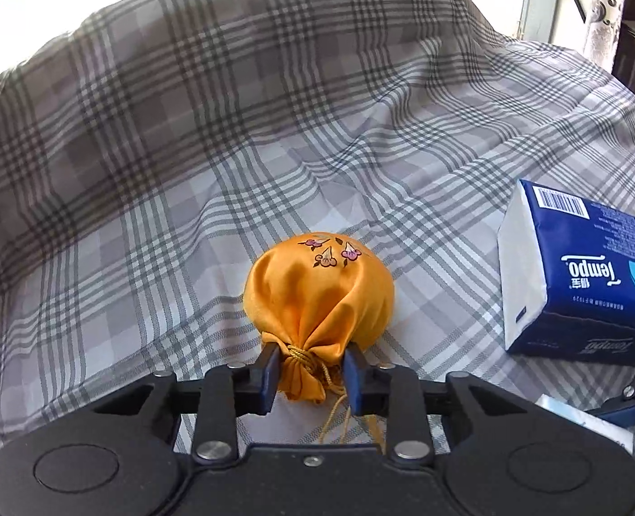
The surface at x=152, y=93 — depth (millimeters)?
252 mm.

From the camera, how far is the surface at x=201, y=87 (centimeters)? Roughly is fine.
27 cm.

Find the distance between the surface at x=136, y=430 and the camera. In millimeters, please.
58 mm.

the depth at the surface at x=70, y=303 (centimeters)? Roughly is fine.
22 cm.

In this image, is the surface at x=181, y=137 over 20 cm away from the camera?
Yes.

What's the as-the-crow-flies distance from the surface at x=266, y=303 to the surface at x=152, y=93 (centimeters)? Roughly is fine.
23 cm.

